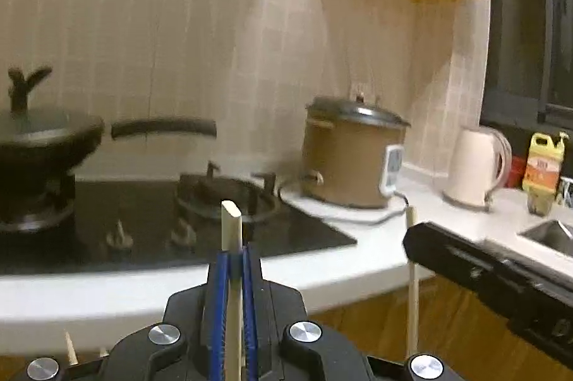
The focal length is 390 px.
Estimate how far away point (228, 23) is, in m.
0.993
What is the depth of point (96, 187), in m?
0.791
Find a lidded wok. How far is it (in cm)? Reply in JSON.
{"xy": [23, 136], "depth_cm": 47.3}
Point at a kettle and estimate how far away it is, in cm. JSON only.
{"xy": [474, 164], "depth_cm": 97.8}
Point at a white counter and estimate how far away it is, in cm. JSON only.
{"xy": [86, 300], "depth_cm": 40.1}
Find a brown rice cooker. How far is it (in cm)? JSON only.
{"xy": [348, 155], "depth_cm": 86.7}
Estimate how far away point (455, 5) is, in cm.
114.4
